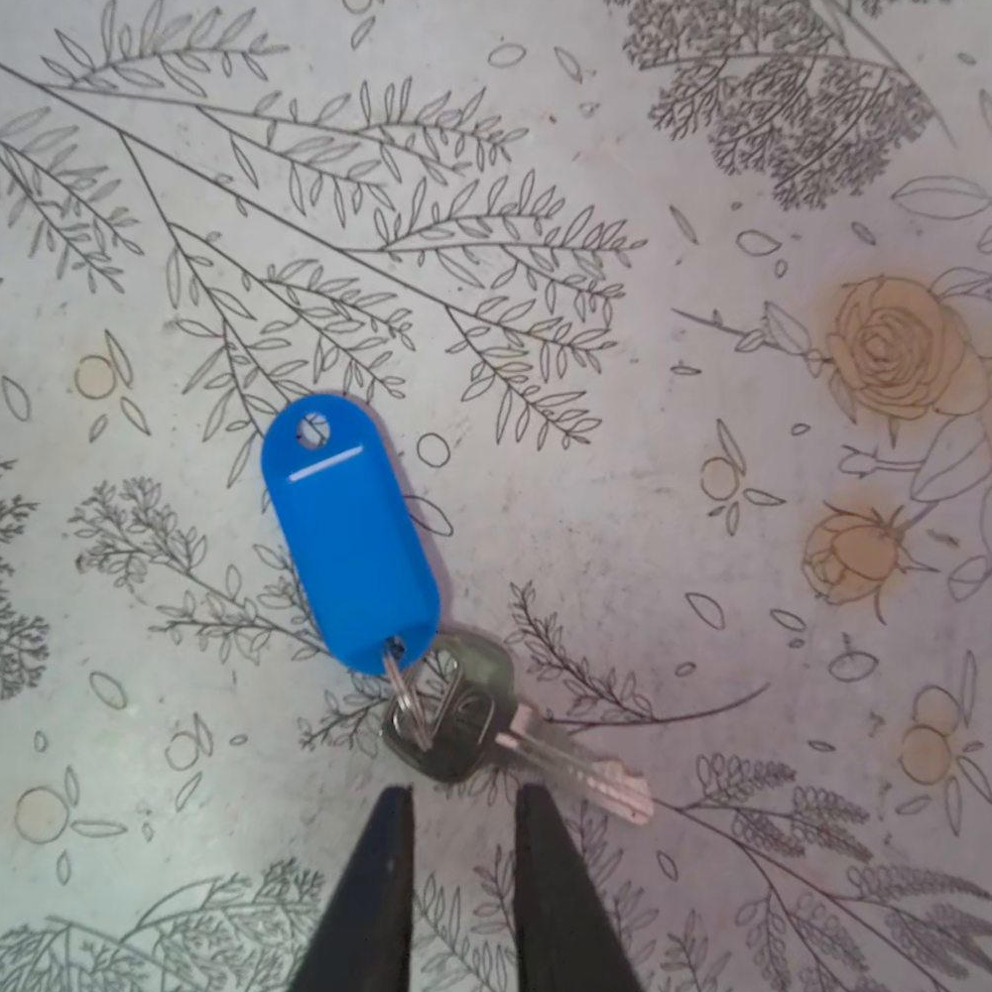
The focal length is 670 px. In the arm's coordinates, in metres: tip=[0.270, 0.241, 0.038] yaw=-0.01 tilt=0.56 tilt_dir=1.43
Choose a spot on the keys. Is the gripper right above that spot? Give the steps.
Keys: at (352, 540)
Spot straight below the gripper: (445, 760)
Offset right in the image: about -0.016 m
Offset up in the image: about 0.037 m
Image right, in the arm's axes = (cos(yaw), sin(yaw)) = (cos(-0.01), sin(-0.01)) = (1.000, -0.010)
Image up, in the arm's axes = (-sin(yaw), cos(yaw)) = (0.010, 1.000)
Move = offset right * image right + offset up * image up = -0.016 * (1.000, -0.010) + 0.037 * (0.010, 1.000) = (-0.016, 0.037) m
New position = tip + move = (0.270, 0.241) + (-0.016, 0.037) = (0.254, 0.278) m
Length of the move = sqrt((-0.016)^2 + 0.037^2) = 0.040 m
Lined up (within 0.02 m)? 0.040 >= 0.02, so no
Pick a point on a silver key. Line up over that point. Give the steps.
Silver key: at (562, 765)
Spot straight below the gripper: (445, 760)
Offset right in the image: about 0.022 m
Offset up in the image: about -0.002 m
Image right, in the arm's axes = (cos(yaw), sin(yaw)) = (cos(-0.01), sin(-0.01)) = (1.000, -0.010)
Image up, in the arm's axes = (-sin(yaw), cos(yaw)) = (0.010, 1.000)
Move = offset right * image right + offset up * image up = 0.022 * (1.000, -0.010) + (-0.002) * (0.010, 1.000) = (0.022, -0.002) m
New position = tip + move = (0.270, 0.241) + (0.022, -0.002) = (0.292, 0.239) m
Length of the move = sqrt(0.022^2 + (-0.002)^2) = 0.022 m
Lined up before moving (within 0.02 m)? 0.022 >= 0.02, so no
